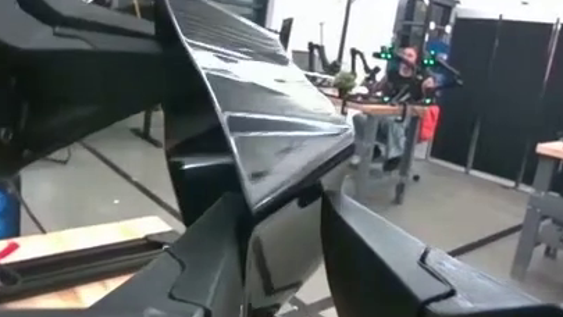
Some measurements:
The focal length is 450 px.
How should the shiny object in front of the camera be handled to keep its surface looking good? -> Hold it gently by its edges and keep it from rubbing on anything rough, since a glossy surface can show scratches.
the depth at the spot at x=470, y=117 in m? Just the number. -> 4.795
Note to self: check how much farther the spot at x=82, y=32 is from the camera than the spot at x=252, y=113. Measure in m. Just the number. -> 0.038
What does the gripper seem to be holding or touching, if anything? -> It seems to have a glossy, dark, angular piece with a reflective surface between its fingers.
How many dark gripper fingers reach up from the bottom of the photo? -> There are two dark gripper fingers.
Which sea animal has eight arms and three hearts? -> An octopus has eight arms and three hearts.
